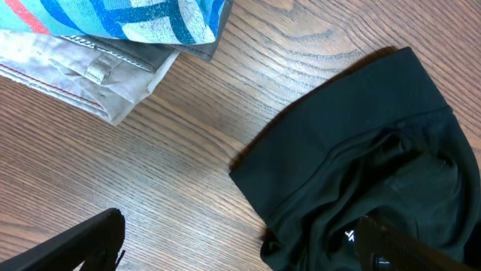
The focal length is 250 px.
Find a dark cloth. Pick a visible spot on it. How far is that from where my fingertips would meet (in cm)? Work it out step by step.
Where the fingertips would meet: pixel (239, 222), depth ≈ 9.5 cm
Dark cloth: pixel (364, 153), depth ≈ 21.6 cm
Ahead = object depth - fingertip depth = 21.6 - 9.5 = 12.1 cm
Right of the fingertips ≈ 11.1 cm
Down from the fingertips ≈ -1.8 cm
Distance = √(ahead² + right² + down²) = √(12.1² + 11.1² + (-1.8)²) = 16.5 cm
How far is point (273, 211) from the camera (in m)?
0.218
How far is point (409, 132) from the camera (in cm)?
20.5
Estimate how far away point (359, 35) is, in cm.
20.6
